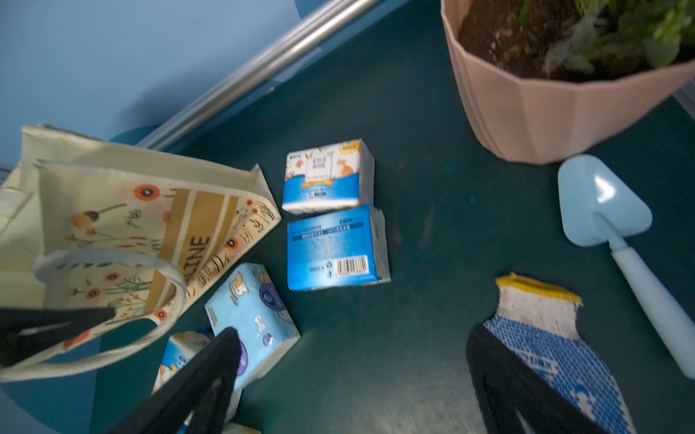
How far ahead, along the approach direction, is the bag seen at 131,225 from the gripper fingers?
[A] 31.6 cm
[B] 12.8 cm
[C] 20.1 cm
[C] 20.1 cm

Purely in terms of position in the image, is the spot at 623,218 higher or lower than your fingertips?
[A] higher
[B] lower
[A] higher

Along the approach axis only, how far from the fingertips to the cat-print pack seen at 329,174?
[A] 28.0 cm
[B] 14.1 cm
[A] 28.0 cm

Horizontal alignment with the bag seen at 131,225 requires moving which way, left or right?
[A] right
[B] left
[B] left

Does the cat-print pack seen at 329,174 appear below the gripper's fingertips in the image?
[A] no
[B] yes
[A] no

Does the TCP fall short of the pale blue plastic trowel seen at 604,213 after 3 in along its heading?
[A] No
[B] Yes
[B] Yes

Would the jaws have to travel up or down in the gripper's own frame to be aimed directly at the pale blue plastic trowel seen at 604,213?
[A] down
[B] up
[A] down

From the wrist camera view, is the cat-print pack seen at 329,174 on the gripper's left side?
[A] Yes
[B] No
[A] Yes

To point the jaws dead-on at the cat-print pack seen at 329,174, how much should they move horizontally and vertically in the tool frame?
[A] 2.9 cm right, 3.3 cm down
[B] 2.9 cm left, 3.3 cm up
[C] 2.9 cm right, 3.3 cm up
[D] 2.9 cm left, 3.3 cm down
[D] 2.9 cm left, 3.3 cm down

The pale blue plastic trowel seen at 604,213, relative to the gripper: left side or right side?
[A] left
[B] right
[B] right

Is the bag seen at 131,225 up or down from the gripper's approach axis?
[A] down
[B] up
[A] down

